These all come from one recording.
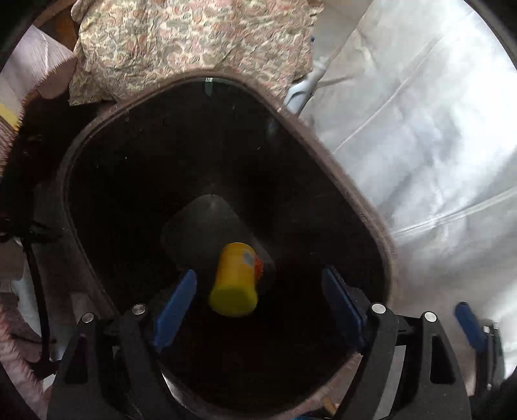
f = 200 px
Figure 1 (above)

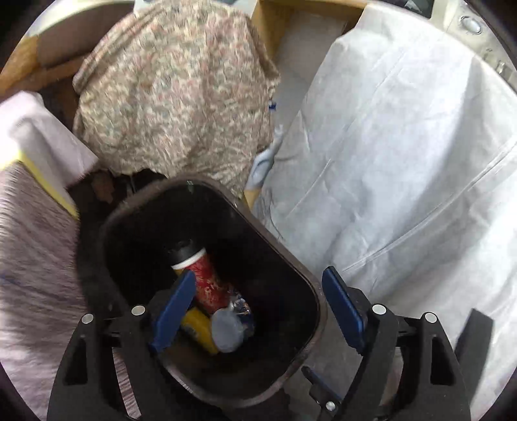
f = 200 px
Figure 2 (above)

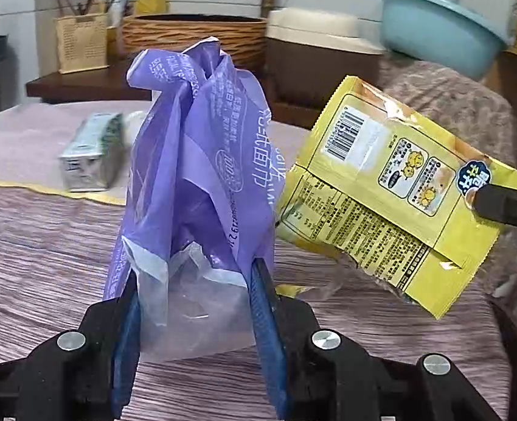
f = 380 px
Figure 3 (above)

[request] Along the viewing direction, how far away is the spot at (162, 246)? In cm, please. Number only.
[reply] 9
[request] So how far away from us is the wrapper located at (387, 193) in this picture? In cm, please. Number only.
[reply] 19
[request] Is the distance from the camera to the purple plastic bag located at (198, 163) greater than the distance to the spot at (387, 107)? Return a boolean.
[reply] False
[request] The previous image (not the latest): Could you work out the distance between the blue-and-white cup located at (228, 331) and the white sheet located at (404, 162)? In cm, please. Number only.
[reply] 41
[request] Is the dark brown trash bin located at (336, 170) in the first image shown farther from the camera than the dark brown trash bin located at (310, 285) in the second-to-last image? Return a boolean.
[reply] False
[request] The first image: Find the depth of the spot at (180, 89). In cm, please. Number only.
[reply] 15
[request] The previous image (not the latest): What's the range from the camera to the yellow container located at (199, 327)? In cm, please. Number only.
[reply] 35
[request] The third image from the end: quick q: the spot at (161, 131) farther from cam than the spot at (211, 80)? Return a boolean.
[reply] True
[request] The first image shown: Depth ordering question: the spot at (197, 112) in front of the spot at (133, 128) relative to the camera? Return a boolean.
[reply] False
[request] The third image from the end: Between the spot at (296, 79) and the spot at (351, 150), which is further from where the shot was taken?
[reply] spot at (296, 79)
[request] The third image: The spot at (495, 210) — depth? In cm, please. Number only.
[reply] 16
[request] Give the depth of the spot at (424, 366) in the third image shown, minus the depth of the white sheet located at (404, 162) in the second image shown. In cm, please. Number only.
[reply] -13
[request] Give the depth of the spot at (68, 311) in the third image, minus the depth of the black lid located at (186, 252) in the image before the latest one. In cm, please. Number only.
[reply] -13
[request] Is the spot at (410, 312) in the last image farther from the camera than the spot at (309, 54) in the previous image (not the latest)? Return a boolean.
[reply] False
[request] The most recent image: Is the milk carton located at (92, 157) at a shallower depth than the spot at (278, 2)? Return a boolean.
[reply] True
